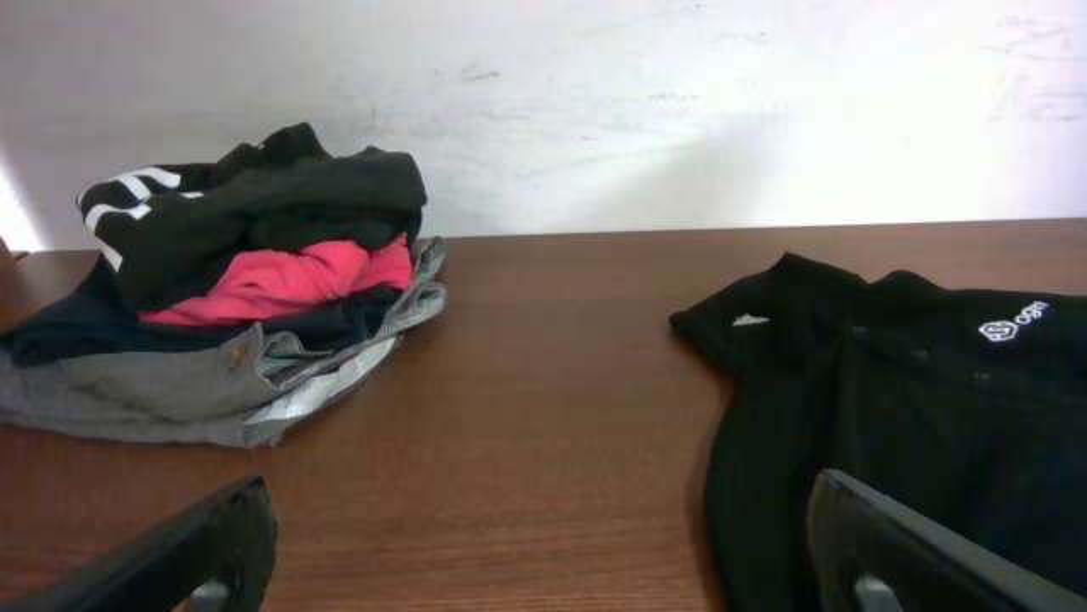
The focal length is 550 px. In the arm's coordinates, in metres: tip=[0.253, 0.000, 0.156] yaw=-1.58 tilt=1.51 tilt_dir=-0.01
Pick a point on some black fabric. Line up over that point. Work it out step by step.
Black fabric: at (284, 198)
Spot straight below the gripper: below the image
Error right in the image ~ -0.177 m
Error up in the image ~ 0.292 m
Image right, in the arm's axes = (cos(yaw), sin(yaw)) = (cos(-1.58), sin(-1.58)) = (-0.009, -1.000)
Image up, in the arm's axes = (-sin(yaw), cos(yaw)) = (1.000, -0.009)
Move = error right * image right + error up * image up = -0.177 * (-0.009, -1.000) + 0.292 * (1.000, -0.009) = (0.294, 0.174) m
Target = tip + move = (0.253, 0.000) + (0.294, 0.174) = (0.547, 0.174) m
Length of the move = sqrt(0.294**2 + 0.174**2) = 0.342 m
Lined up before the move (within 0.02 m)? 0.342 >= 0.02, so no
